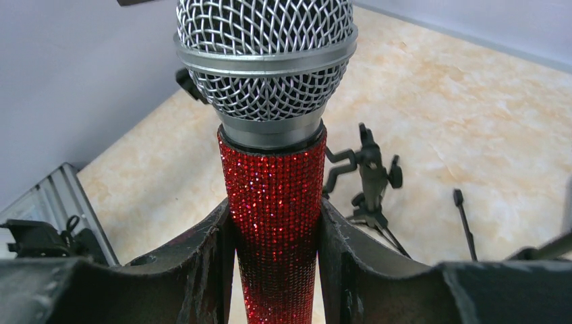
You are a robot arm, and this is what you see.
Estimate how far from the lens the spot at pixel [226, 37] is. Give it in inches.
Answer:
about 2.7 inches
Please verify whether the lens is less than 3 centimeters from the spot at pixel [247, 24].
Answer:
no
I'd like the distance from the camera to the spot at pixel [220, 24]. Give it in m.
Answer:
about 0.069 meters
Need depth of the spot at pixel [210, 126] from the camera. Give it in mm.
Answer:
about 588 millimeters
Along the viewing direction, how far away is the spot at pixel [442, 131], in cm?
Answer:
about 44.8 centimeters
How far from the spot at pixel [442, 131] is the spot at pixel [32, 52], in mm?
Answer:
about 707 millimeters
